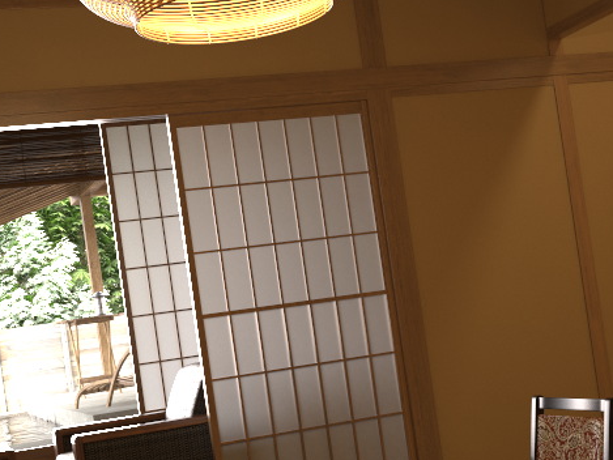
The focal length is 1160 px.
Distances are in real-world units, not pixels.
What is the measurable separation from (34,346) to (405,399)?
25.7ft

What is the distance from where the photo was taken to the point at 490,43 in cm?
594

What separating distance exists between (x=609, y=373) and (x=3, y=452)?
10.0ft

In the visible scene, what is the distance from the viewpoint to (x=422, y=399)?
18.3 feet

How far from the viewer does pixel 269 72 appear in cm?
553

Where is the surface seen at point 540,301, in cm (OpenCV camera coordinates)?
(118, 36, 587)

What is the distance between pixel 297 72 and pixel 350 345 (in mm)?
3887

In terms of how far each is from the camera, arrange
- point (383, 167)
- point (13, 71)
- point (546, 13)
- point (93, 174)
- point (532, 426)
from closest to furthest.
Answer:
1. point (532, 426)
2. point (13, 71)
3. point (383, 167)
4. point (546, 13)
5. point (93, 174)

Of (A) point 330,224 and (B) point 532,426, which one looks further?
(A) point 330,224

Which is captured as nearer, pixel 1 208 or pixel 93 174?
pixel 93 174

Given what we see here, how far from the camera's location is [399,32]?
5784mm

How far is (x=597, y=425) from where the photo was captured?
368cm

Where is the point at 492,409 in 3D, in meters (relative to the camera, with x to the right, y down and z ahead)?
(0.92, 0.89, 5.71)

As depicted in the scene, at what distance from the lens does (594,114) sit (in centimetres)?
610

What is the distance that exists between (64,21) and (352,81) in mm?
1382

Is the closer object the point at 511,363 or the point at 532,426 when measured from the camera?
the point at 532,426

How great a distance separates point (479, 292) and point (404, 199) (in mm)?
601

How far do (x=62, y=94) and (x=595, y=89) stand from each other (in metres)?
2.76

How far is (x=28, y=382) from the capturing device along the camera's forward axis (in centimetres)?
1252

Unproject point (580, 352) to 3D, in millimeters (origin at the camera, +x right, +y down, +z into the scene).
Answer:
(1403, 626, 5913)

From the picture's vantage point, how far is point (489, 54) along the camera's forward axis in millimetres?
5938

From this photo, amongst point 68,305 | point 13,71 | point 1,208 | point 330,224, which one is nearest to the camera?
point 13,71

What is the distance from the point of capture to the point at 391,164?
568cm
